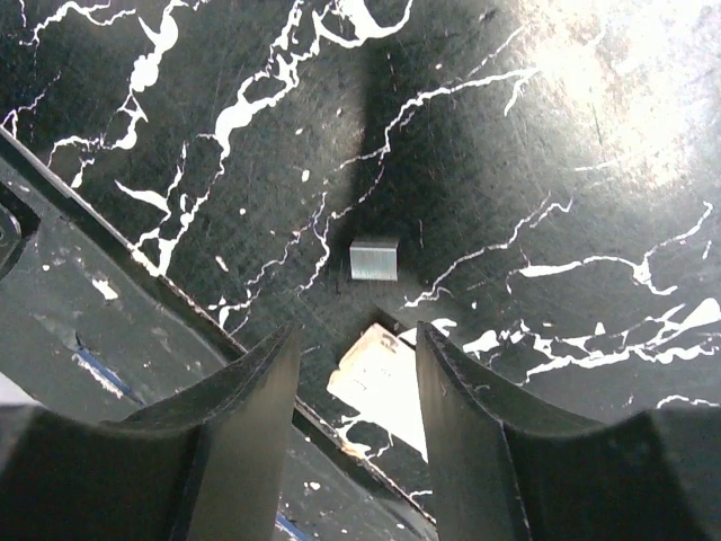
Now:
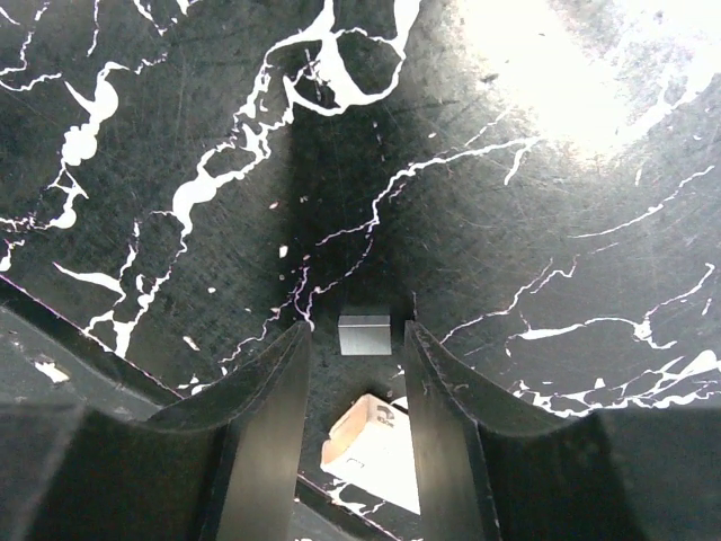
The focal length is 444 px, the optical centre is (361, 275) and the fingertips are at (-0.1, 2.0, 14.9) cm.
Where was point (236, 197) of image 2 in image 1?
[268, 123]
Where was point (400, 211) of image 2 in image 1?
[409, 139]
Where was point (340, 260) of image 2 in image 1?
[355, 186]
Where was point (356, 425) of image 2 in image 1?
[363, 353]
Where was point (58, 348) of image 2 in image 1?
[112, 266]
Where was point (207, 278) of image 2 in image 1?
[240, 200]
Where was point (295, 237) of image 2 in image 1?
[316, 162]
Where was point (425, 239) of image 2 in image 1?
[431, 168]
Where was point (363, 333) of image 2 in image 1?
[372, 258]
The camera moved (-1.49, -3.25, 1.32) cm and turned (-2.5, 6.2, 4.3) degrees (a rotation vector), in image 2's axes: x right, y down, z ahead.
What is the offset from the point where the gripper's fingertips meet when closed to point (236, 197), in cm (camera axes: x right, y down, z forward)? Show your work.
Match in image 1: (268, 123)
Lens distortion: small
Without the rotation = (268, 123) rotated by (2.5, -6.2, -4.3) degrees = (202, 106)
Disparity in y = 106 - 197 = -91 px
Pixels from centre = 106 - 275 = -169 px
Depth = (focal length · move down - pixels from centre · move ahead) / disparity = (444 · (-3.25) - (-169) · 1.32) / (-91) = (-1443 - (-223.08)) / (-91) = -1219.92 / (-91) = 13.4 cm
Right of the camera = (x - centre x) · depth / focal length = (236 - 361) · 13.4 / 444 = -3.8 cm
Down from the camera = (y - centre y) · depth / focal length = (197 - 275) · 13.4 / 444 = -2.4 cm
Offset = (right, down, depth) - fingertips = (-3.8, -2.4, 13.4) - (-0.1, 2.0, 14.9) = (-3.7, -4.4, -1.5) cm
Would closing now pinch that exact spot? no
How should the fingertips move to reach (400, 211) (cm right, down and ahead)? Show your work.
Match in image 1: (409, 139)
Lens distortion: small
Without the rotation = (409, 139) rotated by (2.5, -6.2, -4.3) degrees = (350, 117)
Disparity in y = 117 - 211 = -94 px
Pixels from centre = 117 - 275 = -158 px
Depth = (focal length · move down - pixels from centre · move ahead) / disparity = (444 · (-3.25) - (-158) · 1.32) / (-94) = (-1443 - (-208.56)) / (-94) = -1234.44 / (-94) = 13.1 cm
Right of the camera = (x - centre x) · depth / focal length = (400 - 361) · 13.1 / 444 = 1.2 cm
Down from the camera = (y - centre y) · depth / focal length = (211 - 275) · 13.1 / 444 = -1.9 cm
Offset = (right, down, depth) - fingertips = (1.2, -1.9, 13.1) - (-0.1, 2.0, 14.9) = (1.3, -3.9, -1.8) cm
Would closing now pinch that exact spot? no
